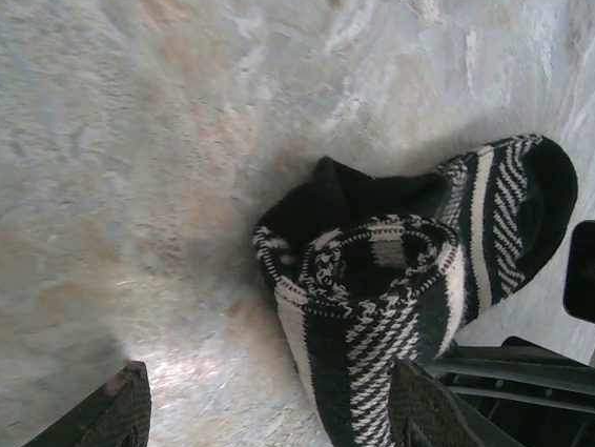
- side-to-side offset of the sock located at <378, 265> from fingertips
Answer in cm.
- Looks like 2.9 cm to the right.
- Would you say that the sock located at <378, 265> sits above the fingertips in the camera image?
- Yes.
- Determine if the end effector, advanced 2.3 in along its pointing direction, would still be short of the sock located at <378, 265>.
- no
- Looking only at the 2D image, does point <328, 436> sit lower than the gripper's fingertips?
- Yes.
